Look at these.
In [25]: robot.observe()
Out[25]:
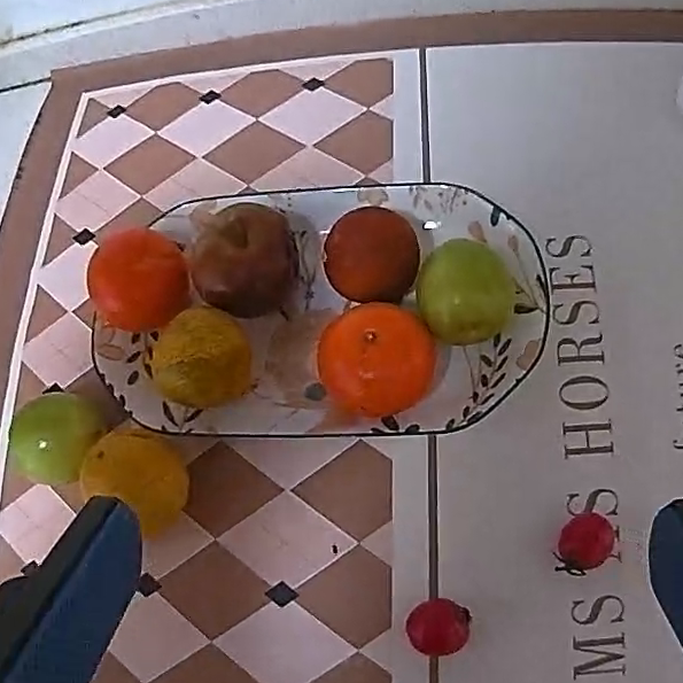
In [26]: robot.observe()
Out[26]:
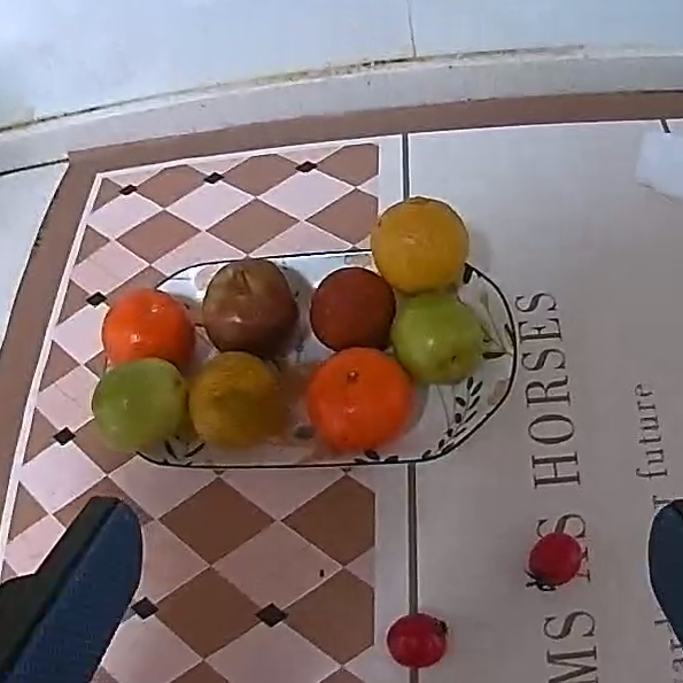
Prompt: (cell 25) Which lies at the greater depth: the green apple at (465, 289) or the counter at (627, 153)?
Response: the counter

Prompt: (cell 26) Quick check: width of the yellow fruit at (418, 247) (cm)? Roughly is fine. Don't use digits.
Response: six centimetres

